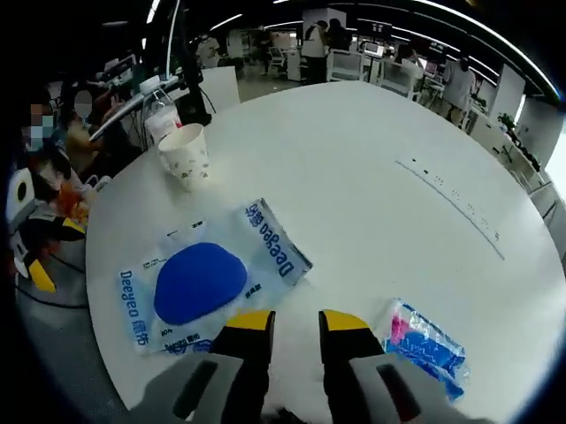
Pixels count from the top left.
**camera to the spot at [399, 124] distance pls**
That's 0.380 m.

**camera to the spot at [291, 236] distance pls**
That's 0.204 m.

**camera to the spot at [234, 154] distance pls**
That's 0.297 m.

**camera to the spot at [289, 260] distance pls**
That's 0.165 m.

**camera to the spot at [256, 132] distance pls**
That's 0.338 m.

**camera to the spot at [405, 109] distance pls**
That's 0.468 m.

